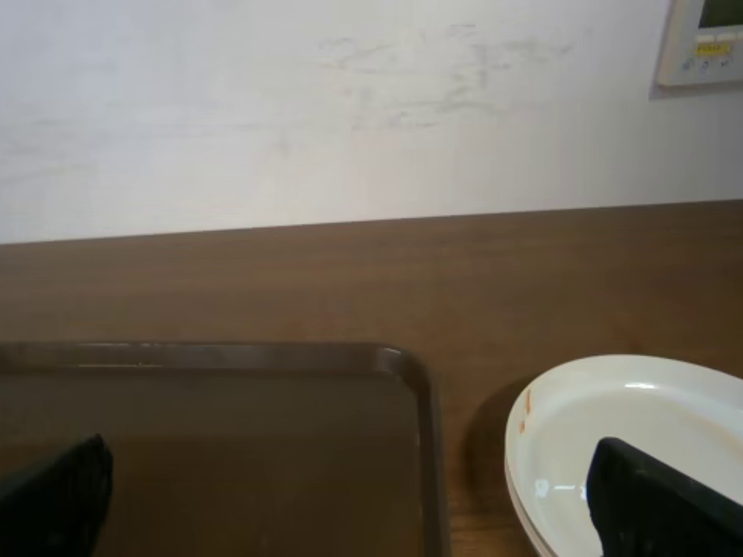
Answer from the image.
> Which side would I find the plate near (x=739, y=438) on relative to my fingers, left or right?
Right
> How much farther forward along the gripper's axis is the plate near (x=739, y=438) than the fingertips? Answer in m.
0.158m
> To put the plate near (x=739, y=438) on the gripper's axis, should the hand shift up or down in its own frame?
Down
